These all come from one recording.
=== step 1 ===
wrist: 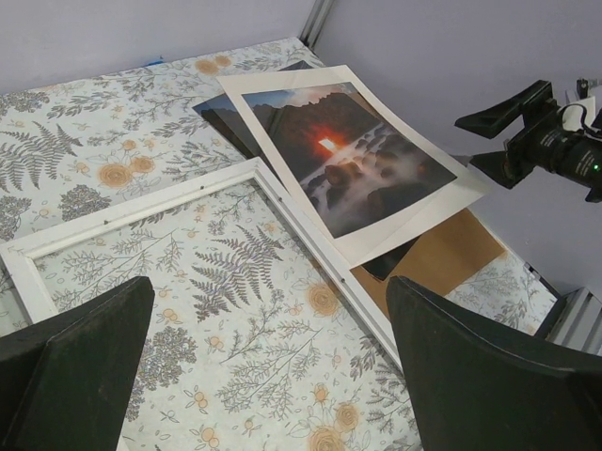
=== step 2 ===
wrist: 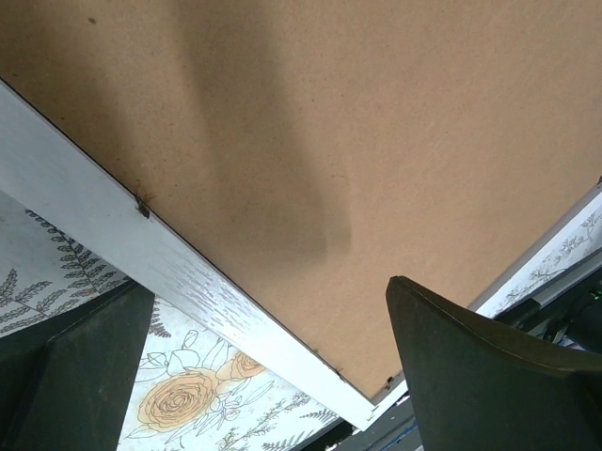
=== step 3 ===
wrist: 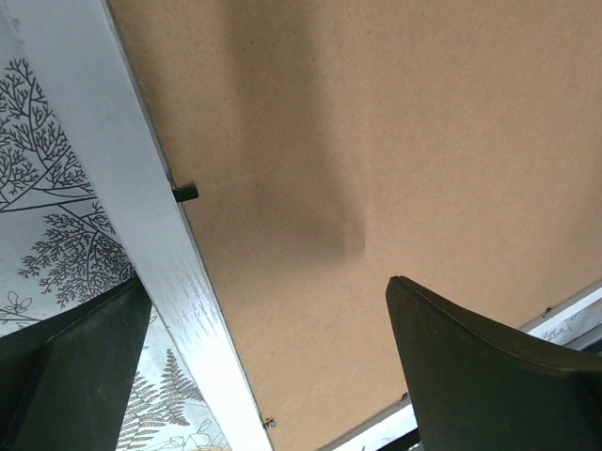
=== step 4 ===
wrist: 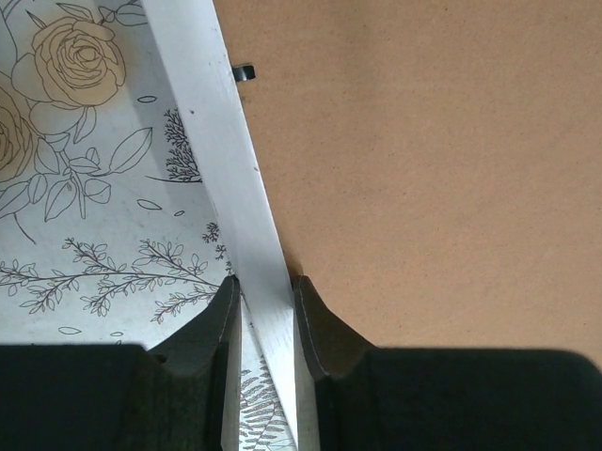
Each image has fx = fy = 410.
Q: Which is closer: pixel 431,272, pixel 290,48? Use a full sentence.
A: Pixel 431,272 and pixel 290,48 differ in depth, and the closer of them is pixel 290,48.
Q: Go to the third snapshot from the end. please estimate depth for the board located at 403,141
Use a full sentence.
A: Seen from the camera, the board located at 403,141 lies at a depth of 165 mm.
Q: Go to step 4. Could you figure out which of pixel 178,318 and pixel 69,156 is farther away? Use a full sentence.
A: Of pixel 178,318 and pixel 69,156, the more distant from the viewpoint is pixel 178,318.
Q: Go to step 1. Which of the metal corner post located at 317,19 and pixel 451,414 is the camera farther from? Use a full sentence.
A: Out of the metal corner post located at 317,19 and pixel 451,414, the one further from the camera is the metal corner post located at 317,19.
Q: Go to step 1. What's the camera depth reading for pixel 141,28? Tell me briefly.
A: From the lens, pixel 141,28 is about 595 mm away.
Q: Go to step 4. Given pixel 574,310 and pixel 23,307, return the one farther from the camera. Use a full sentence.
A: Out of pixel 574,310 and pixel 23,307, the one further from the camera is pixel 574,310.
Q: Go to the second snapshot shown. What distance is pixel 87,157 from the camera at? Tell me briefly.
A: Pixel 87,157 is at a depth of 107 mm.
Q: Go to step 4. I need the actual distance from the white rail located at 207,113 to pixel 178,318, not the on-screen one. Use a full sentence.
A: The estimated distance from pixel 178,318 to the white rail located at 207,113 is 86 mm.
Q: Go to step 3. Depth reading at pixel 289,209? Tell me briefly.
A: Pixel 289,209 has a depth from the camera of 143 mm.
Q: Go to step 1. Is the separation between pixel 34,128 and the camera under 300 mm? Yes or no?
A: No
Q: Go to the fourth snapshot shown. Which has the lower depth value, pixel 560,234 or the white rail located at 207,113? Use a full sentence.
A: In the comparison between pixel 560,234 and the white rail located at 207,113, the closer to the camera is the white rail located at 207,113.
